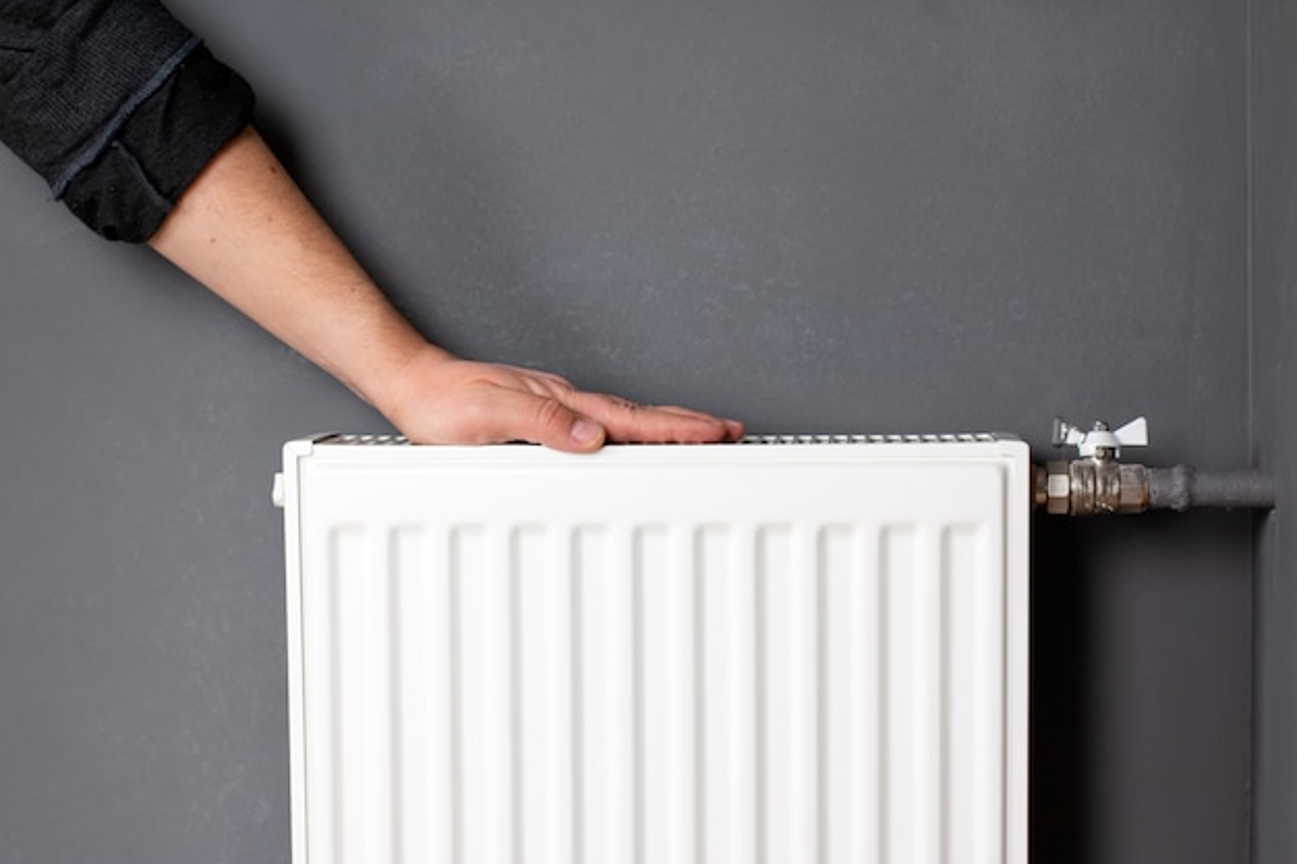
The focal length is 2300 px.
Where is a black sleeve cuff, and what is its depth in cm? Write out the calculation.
Pixel: (160, 150)
Endpoints: (90, 226), (233, 71)
Span in the image = sqrt((233 - 90)^2 + (226 - 71)^2) = 211 px
Actual span ≈ 11.3 cm
Distance = focal length * actual span / span in the image = 2300 * 11.3 / 211 = 123.2 cm
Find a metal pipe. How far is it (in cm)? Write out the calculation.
Pixel: (1144, 487)
Endpoints: (1032, 485), (1273, 490)
Span in the image = sqrt((1273 - 1032)^2 + (490 - 485)^2) = 241 px
Actual span ≈ 13.0 cm
Distance = focal length * actual span / span in the image = 2300 * 13.0 / 241 = 124.1 cm
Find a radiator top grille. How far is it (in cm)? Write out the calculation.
Pixel: (744, 440)
Endpoints: (315, 440), (999, 440)
Span in the image = 999 - 315 = 684 px
Actual span ≈ 36.7 cm
Distance = focal length * actual span / span in the image = 2300 * 36.7 / 684 = 123.4 cm
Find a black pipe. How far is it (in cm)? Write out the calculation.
Pixel: (1208, 490)
Endpoints: (1148, 487), (1273, 490)
Span in the image = sqrt((1273 - 1148)^2 + (490 - 487)^2) = 125 px
Actual span ≈ 6.8 cm
Distance = focal length * actual span / span in the image = 2300 * 6.8 / 125 = 125.1 cm
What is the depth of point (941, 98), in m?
1.298
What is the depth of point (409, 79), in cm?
130.5
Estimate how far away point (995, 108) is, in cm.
129.7
